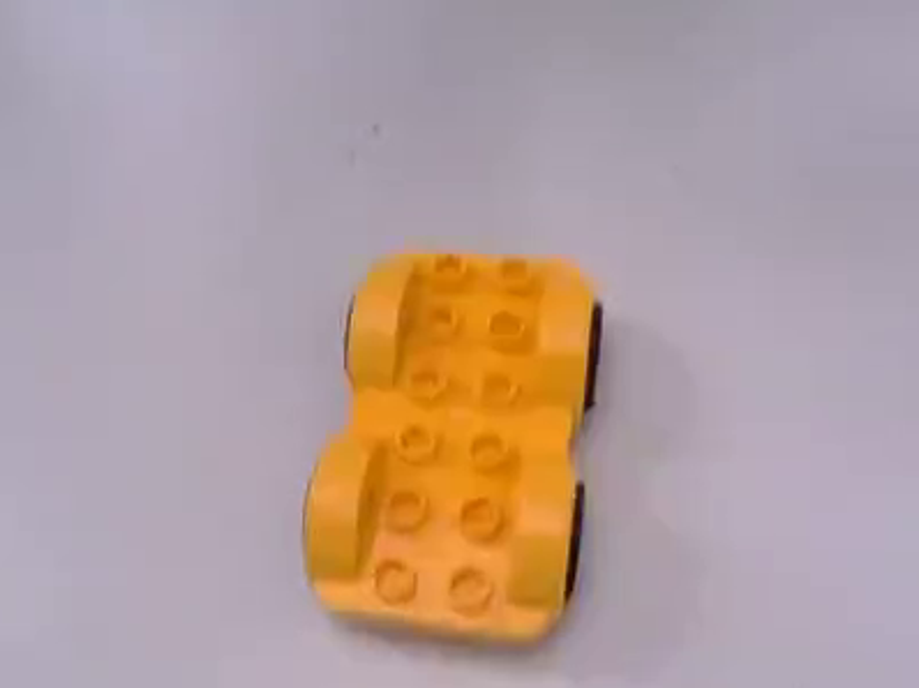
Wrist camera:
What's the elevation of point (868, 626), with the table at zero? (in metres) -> It's 0.000 m up.
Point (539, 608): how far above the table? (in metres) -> Its height is 0.022 m.
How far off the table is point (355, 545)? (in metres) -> It's 0.028 m up.
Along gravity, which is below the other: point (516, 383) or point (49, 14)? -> It's point (49, 14).
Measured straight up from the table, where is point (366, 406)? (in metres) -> It's 0.022 m up.
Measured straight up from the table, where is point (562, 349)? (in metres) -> It's 0.027 m up.
